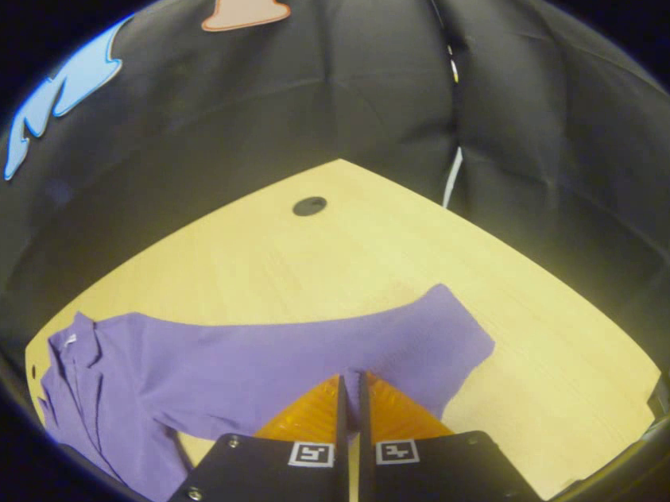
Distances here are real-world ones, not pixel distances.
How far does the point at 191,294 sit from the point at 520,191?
620mm

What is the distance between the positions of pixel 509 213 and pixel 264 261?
51.4 centimetres

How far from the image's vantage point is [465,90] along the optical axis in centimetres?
38.3

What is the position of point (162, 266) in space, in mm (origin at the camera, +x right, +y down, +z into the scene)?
(-282, 24, 348)

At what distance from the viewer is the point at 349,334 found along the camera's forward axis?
183mm

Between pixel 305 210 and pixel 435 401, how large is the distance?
0.318 m

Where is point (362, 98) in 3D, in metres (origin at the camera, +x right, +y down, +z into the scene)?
(0.048, -0.351, 0.430)

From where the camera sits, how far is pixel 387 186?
1.241 ft

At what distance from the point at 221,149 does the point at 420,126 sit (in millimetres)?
421

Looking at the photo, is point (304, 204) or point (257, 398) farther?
point (304, 204)

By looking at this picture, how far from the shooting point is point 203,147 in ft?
1.265

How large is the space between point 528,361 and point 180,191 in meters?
0.571

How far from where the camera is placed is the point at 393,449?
0.184 feet

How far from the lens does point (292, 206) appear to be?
15.32 inches

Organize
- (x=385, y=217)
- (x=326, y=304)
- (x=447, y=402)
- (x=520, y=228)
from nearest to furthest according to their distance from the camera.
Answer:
(x=447, y=402) → (x=326, y=304) → (x=385, y=217) → (x=520, y=228)

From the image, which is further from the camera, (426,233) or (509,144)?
(509,144)

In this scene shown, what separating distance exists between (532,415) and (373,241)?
25.5 cm

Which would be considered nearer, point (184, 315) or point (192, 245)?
point (184, 315)

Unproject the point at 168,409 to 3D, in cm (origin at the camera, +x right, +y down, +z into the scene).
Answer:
(-14.8, 14.9, 14.2)

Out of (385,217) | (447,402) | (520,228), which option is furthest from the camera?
(520,228)

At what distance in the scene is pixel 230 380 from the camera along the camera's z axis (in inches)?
6.66

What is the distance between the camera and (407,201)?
33.6cm

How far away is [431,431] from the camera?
0.070 m
